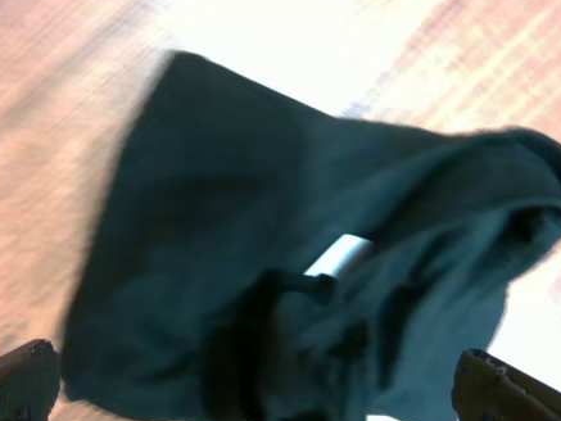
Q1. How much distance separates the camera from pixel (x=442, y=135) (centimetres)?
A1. 22.9 cm.

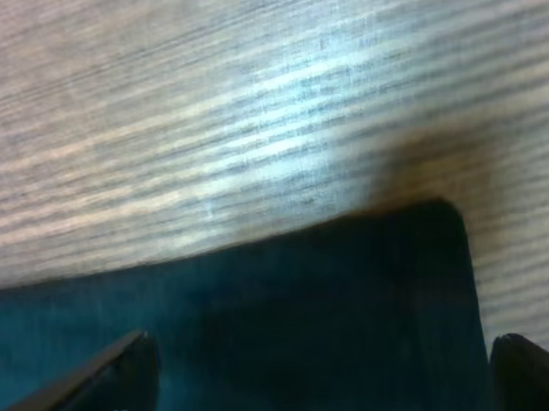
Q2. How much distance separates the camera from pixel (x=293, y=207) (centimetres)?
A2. 13.2 cm.

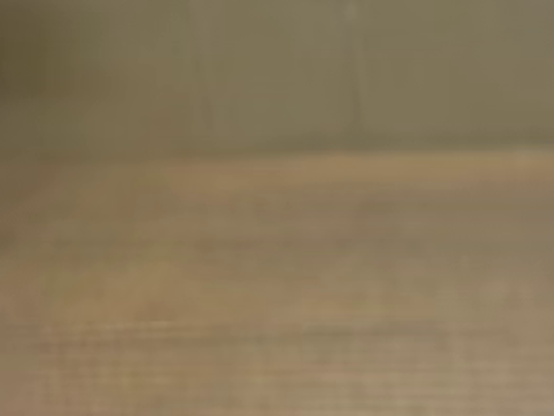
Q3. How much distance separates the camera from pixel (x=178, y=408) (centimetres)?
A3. 37.5 cm.

